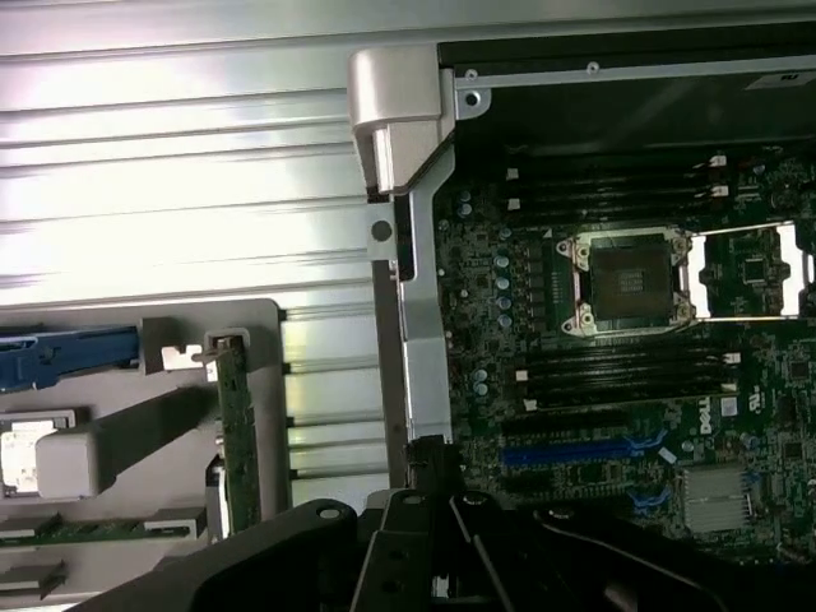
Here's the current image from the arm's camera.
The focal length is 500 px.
Prompt: How much is the width of the square CPU chip? In millimetres, please. Tell me briefly.
Response: Width-wise, the square CPU chip comes in at 57 mm.

Prompt: how far away is the square CPU chip from the camera in this shot
In millimetres, please. Tell me briefly.
Response: The camera is separated from the square CPU chip by 355 mm.

